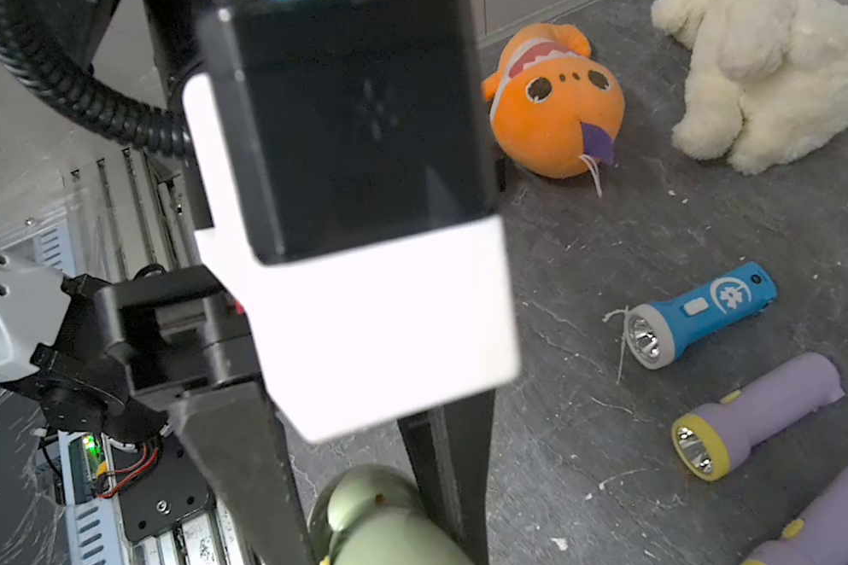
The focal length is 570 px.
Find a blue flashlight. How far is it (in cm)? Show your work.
Position in the image: (669, 323)
Endpoints: (629, 348), (764, 270)
Size in the image = √((764 - 629)² + (348 - 270)²) = 156 px
Actual size ≈ 12.1 cm
Depth = focal length × actual size / size in the image = 570 × 12.1 / 156 = 44.2 cm
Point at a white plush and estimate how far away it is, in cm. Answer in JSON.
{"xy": [776, 89], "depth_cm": 48.8}
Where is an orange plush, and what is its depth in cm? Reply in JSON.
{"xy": [560, 102], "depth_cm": 48.3}
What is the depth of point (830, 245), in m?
0.493
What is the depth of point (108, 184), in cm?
63.0
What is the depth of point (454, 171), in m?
0.069
